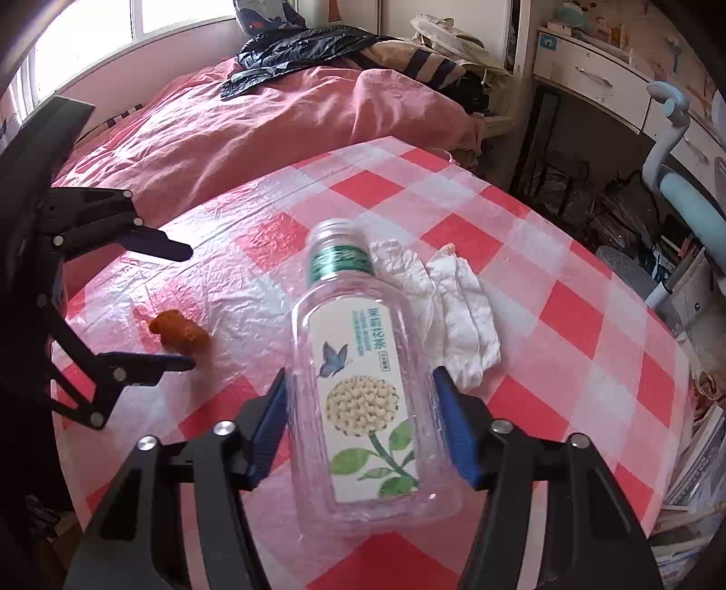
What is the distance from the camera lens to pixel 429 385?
9.6cm

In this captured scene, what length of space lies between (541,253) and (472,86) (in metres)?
0.661

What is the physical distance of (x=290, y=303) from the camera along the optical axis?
18.0 cm

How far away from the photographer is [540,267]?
20.2 centimetres

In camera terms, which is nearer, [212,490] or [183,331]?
[212,490]

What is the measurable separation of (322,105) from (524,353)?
427mm

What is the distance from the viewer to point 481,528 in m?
0.043

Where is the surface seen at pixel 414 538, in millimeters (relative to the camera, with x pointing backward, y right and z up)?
(-97, 24, -112)

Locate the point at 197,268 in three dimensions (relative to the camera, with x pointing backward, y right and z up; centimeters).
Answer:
(-19.9, -13.6, 3.0)

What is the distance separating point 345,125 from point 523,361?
37.6 cm

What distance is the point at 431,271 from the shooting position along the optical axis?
19.0 centimetres

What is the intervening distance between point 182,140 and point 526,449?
432 mm

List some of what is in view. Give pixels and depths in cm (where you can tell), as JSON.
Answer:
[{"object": "checked bench", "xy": [567, 318], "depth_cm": 17.2}, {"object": "clear bottle", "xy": [363, 400]}]

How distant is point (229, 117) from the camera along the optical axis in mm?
308

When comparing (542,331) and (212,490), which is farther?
(542,331)

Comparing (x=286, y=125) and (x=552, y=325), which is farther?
(x=286, y=125)

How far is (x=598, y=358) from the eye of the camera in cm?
14.9

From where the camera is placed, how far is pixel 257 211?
9.59 inches
